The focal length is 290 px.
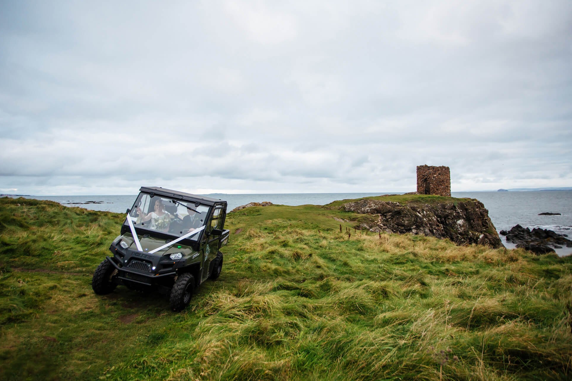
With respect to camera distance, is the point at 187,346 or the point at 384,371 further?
the point at 187,346

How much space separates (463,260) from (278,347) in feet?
35.6

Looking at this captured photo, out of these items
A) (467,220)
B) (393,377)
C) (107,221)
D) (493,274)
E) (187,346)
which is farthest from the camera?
(467,220)

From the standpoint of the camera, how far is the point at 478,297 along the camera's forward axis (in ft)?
20.5

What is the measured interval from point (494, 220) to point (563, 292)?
63582 millimetres

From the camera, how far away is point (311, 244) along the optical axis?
14.0 m

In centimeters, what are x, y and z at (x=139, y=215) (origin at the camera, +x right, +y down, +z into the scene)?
(-352, 61, 682)

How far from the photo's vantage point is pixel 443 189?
42789 millimetres

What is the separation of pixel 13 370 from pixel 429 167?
48.0 meters

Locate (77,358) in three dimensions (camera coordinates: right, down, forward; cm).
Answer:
(-294, 237, 400)

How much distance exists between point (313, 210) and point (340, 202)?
8959mm

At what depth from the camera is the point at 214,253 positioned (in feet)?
26.3

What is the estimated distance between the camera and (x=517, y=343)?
380cm

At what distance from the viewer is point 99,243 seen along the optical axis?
11105mm

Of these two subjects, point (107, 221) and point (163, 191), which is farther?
point (107, 221)

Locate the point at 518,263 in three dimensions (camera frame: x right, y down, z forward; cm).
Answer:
(873, 276, 1077)

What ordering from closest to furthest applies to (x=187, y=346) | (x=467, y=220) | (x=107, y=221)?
1. (x=187, y=346)
2. (x=107, y=221)
3. (x=467, y=220)

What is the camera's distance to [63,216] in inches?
630

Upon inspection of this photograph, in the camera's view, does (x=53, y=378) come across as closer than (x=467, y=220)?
Yes

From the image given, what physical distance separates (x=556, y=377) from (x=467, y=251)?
38.2 ft

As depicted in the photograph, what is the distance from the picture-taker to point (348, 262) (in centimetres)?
1062

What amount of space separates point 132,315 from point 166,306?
70 centimetres

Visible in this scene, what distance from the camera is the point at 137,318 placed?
17.9ft
